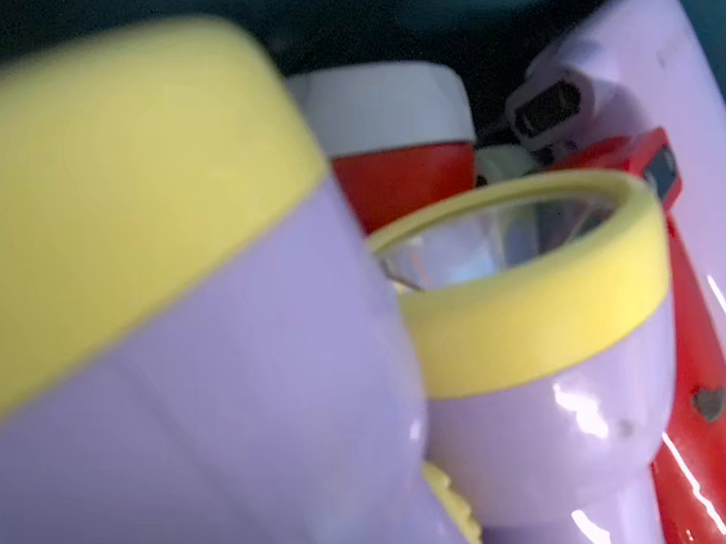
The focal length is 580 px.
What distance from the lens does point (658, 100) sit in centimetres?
11.4

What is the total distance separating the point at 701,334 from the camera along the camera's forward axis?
0.105 meters

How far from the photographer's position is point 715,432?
0.102 meters

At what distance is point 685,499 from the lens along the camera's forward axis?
3.94 inches

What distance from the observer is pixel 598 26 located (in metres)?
0.115

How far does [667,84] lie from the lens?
0.115m
